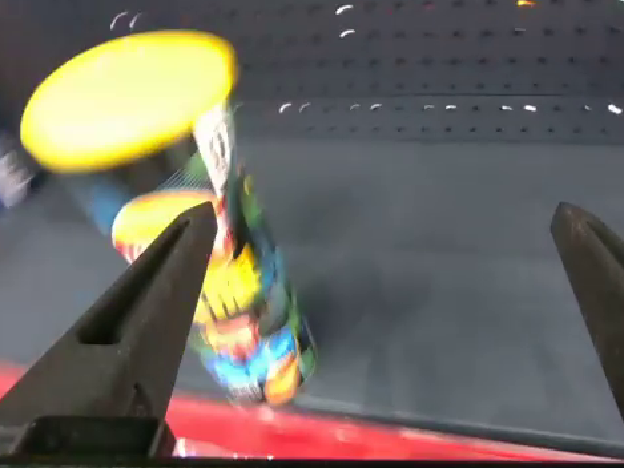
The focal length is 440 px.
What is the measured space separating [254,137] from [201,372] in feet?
0.95

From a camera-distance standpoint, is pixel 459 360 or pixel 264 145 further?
pixel 264 145

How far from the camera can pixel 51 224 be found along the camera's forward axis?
0.44 meters

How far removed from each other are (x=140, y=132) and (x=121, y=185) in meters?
0.02

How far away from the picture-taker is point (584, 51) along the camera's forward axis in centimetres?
34.7

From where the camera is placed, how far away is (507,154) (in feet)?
1.38

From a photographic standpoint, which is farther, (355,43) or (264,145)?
(264,145)

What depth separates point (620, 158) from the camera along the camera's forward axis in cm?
39.3

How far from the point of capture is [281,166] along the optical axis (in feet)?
1.50

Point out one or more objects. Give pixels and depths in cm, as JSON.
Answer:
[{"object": "standing can", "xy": [233, 289], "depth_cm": 16.6}]

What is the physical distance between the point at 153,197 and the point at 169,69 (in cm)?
3.5

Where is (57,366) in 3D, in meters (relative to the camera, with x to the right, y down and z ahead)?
(-0.042, 0.022, 0.078)

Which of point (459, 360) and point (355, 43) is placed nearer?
point (459, 360)

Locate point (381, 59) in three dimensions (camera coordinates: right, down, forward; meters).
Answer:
(0.067, -0.164, 0.406)

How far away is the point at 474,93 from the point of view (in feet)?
1.31

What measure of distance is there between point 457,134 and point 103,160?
389 millimetres

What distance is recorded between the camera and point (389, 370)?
27.7 centimetres

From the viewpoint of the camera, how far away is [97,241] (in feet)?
1.34
